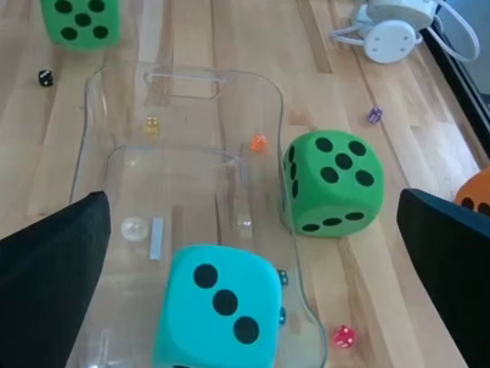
(1) In a mirrored copy of this image, which would be further left, the teal die located at <220, 317> or the small black die located at <44, 74>?
A: the teal die
B: the small black die
Solution: A: the teal die
(2) Which arrow key, left or right, moves a cursor on this image from the teal die located at <220, 317> toward the green die located at <333, 172>?
A: right
B: left
Solution: A: right
(3) Someone told to hand over the left one of the green die located at <333, 172> and the small black die located at <44, 74>, as seen in this photo, gives the green die located at <333, 172>. Was that wrong?
A: no
B: yes
Solution: B: yes
(4) If the only one of the small black die located at <44, 74> and the teal die located at <220, 317> left unmoved is the one nearest the lens, is the teal die located at <220, 317> left unmoved?
A: yes
B: no
Solution: A: yes
(5) Measuring in pixels up from the bottom edge of the photo, is the small black die located at <44, 74> at a greater height than the teal die located at <220, 317>?
A: yes
B: no
Solution: A: yes
